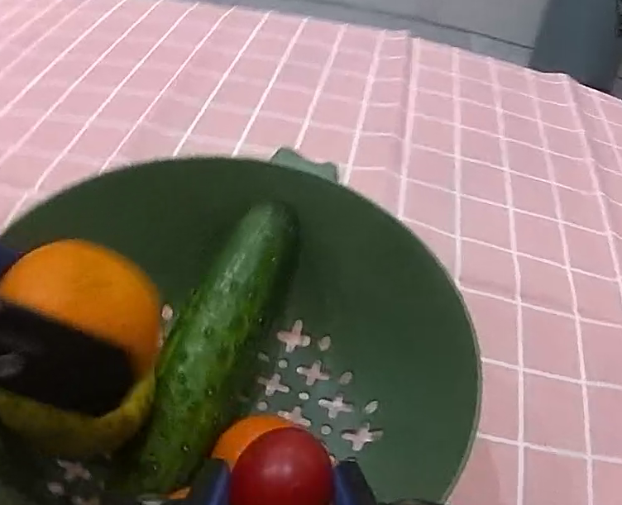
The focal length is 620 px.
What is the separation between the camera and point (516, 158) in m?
0.46

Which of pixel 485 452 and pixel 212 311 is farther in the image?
pixel 485 452

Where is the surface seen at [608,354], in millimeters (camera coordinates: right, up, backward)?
(174, -55, -329)

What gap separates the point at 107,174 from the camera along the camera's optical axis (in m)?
0.26

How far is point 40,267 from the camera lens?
0.14m

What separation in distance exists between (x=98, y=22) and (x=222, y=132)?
0.24 meters

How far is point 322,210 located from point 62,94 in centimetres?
29.3

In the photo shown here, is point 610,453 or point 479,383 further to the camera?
point 610,453

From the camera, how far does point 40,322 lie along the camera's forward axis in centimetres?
10.4

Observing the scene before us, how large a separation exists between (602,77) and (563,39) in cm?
14.3

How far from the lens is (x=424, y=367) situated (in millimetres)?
245

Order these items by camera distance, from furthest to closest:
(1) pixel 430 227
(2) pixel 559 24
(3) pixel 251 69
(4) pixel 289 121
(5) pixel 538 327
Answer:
(2) pixel 559 24 → (3) pixel 251 69 → (4) pixel 289 121 → (1) pixel 430 227 → (5) pixel 538 327

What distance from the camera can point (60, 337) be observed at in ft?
0.36

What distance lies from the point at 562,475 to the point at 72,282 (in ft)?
0.80

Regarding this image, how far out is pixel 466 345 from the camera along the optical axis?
22.1 cm

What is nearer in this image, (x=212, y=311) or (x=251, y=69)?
(x=212, y=311)

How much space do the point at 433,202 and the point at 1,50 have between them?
0.42m

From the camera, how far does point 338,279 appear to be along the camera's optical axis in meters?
0.28

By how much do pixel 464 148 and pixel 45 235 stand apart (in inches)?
12.69

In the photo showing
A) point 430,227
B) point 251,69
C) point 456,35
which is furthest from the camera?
point 456,35

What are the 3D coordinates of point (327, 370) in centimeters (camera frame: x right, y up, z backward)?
(0.8, -5.6, -29.4)

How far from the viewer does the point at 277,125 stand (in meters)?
0.45

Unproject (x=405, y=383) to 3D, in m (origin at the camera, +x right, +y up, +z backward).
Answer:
(0.040, -0.055, -0.257)
